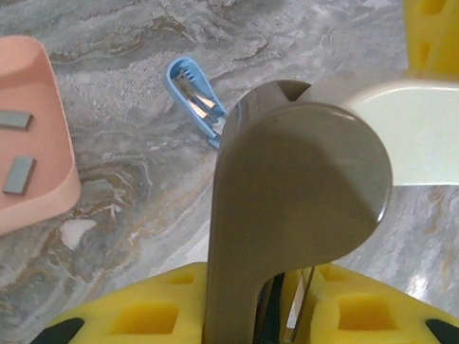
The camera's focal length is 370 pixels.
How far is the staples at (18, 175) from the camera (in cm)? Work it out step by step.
Real size ≈ 2.7 cm
Edge pixels: (12, 194), (26, 156)
Apparent size = √((26 - 12)² + (194 - 156)²) = 40 px
Distance from the camera = focal length · real size / apparent size = 370 · 2.7 / 40 = 25.0 cm
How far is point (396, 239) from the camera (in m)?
0.263
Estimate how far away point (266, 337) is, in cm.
7.1
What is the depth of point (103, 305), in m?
0.067
